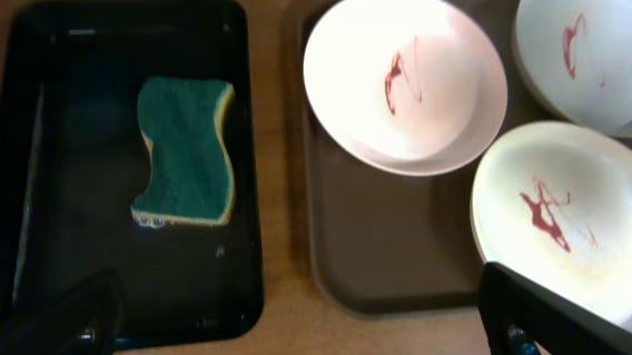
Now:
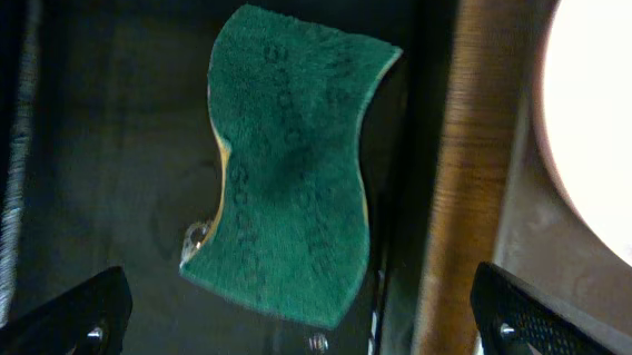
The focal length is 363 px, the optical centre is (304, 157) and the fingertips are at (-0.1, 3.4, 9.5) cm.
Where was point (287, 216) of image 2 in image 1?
[185, 169]
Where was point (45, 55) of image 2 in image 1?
[45, 124]
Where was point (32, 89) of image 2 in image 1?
[38, 142]
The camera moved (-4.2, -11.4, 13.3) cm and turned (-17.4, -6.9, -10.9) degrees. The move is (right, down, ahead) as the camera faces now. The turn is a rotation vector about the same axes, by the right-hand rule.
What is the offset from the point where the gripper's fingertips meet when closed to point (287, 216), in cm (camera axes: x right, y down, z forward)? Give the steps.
Same point in image 1: (185, 169)
Lens distortion: small
With the camera's turn undone = (185, 169) rotated by (17.4, 6.9, 10.9) degrees = (238, 39)
Disparity in y = 39 - 216 = -177 px
Pixels from centre = 39 - 157 = -118 px
Depth = (focal length * move down - pixels from centre * move ahead) / disparity = (363 * (-11.4) - (-118) * 13.3) / (-177) = (-4138.2 - (-1569.4)) / (-177) = -2568.8 / (-177) = 14.5 cm
Right of the camera = (x - centre x) * depth / focal length = (287 - 304) * 14.5 / 363 = -0.7 cm
Down from the camera = (y - centre y) * depth / focal length = (216 - 157) * 14.5 / 363 = 2.4 cm
From the fingertips = (right, down, depth) - fingertips = (-0.7, 2.4, 14.5) - (-0.1, 3.4, 9.5) = (-0.6, -1.0, 5.0) cm
If I closed now, would that point be between the fingertips? no
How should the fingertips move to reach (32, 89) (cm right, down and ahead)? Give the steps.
Same point in image 1: (38, 142)
Lens distortion: small
With the camera's turn undone = (38, 142) rotated by (17.4, 6.9, 10.9) degrees = (100, -15)
Disparity in y = -15 - 89 = -104 px
Pixels from centre = -15 - 157 = -172 px
Depth = (focal length * move down - pixels from centre * move ahead) / disparity = (363 * (-11.4) - (-172) * 13.3) / (-104) = (-4138.2 - (-2287.6)) / (-104) = -1850.6 / (-104) = 17.8 cm
Right of the camera: about -13.5 cm
Down from the camera: about -3.4 cm
From the fingertips = (right, down, depth) - fingertips = (-13.5, -3.4, 17.8) - (-0.1, 3.4, 9.5) = (-13.4, -6.8, 8.3) cm
If I closed now, would that point be between the fingertips? no
